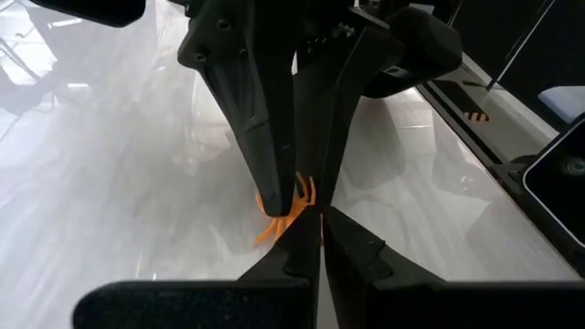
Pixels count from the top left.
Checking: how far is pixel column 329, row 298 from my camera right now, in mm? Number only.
98
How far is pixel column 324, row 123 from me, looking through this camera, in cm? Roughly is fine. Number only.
12
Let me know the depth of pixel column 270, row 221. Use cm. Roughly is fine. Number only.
12
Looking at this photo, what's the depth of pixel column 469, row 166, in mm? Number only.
160
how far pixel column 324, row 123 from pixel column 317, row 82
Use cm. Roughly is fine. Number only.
2
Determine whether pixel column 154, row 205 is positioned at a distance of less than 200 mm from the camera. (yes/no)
Yes.
